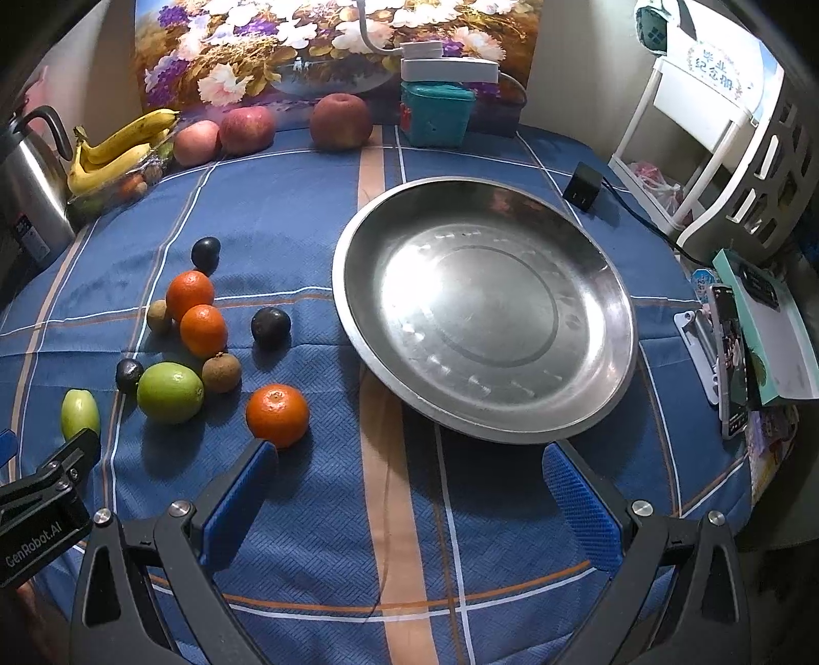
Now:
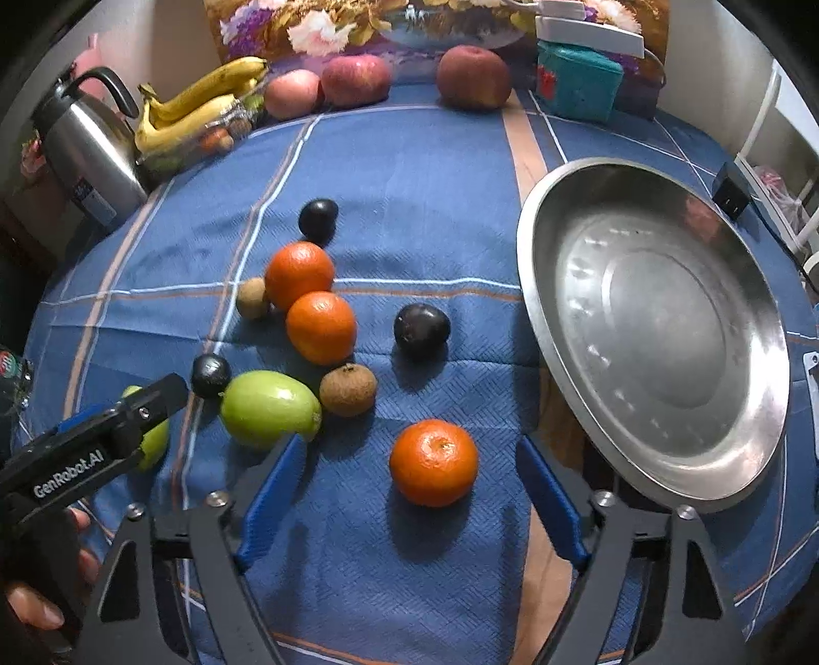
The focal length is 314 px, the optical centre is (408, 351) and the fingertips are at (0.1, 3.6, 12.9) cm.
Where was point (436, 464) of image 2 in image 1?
[272, 410]
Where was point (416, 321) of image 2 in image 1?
[264, 319]
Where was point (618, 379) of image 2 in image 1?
[432, 348]
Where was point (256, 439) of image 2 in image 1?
[160, 412]
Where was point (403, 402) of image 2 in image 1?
[260, 379]
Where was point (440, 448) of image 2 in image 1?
[275, 398]
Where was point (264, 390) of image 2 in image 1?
[164, 372]
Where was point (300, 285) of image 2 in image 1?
[189, 301]
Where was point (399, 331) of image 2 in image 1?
[253, 328]
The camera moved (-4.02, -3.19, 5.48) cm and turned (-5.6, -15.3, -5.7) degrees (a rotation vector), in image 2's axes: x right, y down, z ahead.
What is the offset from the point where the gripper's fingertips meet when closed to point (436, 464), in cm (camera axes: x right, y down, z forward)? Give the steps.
Match in image 1: (272, 410)
Lens distortion: small
With the camera's turn undone = (272, 410) rotated by (5.6, 15.3, 5.7) degrees = (361, 367)
Shift in y = 367 - 464 = -97 px
Pixels from centre = 367 - 351 = 16 px
Depth = (focal length × move down - pixels from centre × move ahead) / shift = (314 × (-3.19) - 16 × 5.48) / (-97) = (-1001.66 - 87.68) / (-97) = -1089.34 / (-97) = 11.2 cm
Right of the camera ≈ 1.1 cm
Down from the camera ≈ 4.2 cm
From the fingertips = (right, down, depth) - fingertips = (1.1, 4.2, 11.2) - (0.1, 3.6, 12.9) = (1.0, 0.6, -1.7) cm
Is that point where the fingertips would close? yes
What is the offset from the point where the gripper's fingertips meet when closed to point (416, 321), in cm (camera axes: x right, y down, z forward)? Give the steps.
Match in image 1: (264, 319)
Lens distortion: too large to triangulate
Depth by eye ≈ 14.1 cm
Right of the camera = (x - centre x) × depth / focal length = (416 - 408) × 14.1 / 314 = 0.4 cm
Down from the camera = (y - centre y) × depth / focal length = (321 - 351) × 14.1 / 314 = -1.3 cm
From the fingertips = (right, down, depth) - fingertips = (0.4, -1.3, 14.1) - (0.1, 3.6, 12.9) = (0.3, -4.9, 1.2) cm
Is that point where the fingertips would close? no
